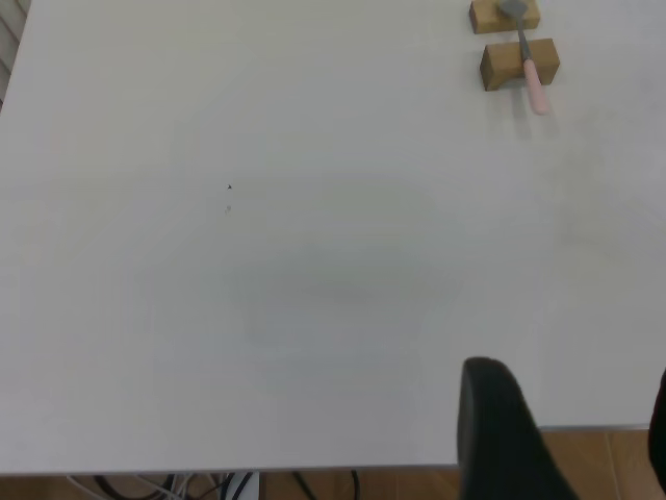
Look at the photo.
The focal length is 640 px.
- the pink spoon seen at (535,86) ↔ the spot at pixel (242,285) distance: 11.7 inches
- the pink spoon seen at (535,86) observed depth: 21.5 inches
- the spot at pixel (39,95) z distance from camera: 23.3 inches
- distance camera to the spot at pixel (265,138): 22.2 inches
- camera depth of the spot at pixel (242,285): 19.8 inches
